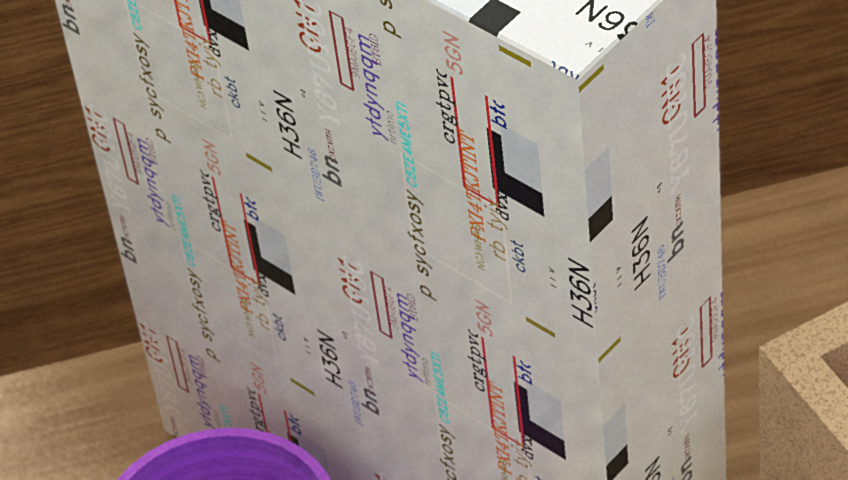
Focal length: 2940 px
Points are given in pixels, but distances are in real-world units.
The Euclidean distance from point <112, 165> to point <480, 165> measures 18 centimetres.
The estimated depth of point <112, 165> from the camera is 88 centimetres.
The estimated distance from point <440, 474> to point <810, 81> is 45 centimetres.
